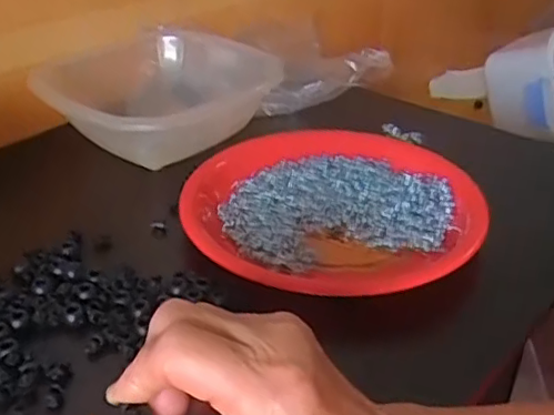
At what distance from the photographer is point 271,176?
55.8cm

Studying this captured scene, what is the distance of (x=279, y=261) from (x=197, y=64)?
29.9cm

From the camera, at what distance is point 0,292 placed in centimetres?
42.4

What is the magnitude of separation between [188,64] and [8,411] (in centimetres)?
42.5

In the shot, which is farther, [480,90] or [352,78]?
[480,90]

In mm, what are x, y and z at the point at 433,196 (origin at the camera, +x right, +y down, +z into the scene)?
(127, -9, 523)

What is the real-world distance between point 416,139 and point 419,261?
0.204 metres

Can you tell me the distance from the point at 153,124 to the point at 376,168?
198 millimetres

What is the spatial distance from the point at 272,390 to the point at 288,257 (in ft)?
0.777

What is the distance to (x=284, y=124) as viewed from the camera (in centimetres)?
69.0

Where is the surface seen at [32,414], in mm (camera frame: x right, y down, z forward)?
(-137, 116, 353)

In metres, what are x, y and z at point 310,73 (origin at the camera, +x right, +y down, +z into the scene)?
(0.042, -0.169, 0.809)

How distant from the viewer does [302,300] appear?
414 millimetres

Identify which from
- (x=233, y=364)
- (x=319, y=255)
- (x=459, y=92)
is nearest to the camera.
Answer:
(x=233, y=364)

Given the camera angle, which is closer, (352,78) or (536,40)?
(352,78)

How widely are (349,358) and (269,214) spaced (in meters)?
0.138

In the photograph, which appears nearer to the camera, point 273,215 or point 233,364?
point 233,364

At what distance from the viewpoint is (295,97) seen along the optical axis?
68.8cm

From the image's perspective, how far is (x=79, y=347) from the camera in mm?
407

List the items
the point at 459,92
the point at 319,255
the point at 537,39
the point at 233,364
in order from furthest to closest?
the point at 459,92
the point at 537,39
the point at 319,255
the point at 233,364

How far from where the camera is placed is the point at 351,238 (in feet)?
1.613

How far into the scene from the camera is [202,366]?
0.233 metres

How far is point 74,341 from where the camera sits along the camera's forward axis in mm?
408
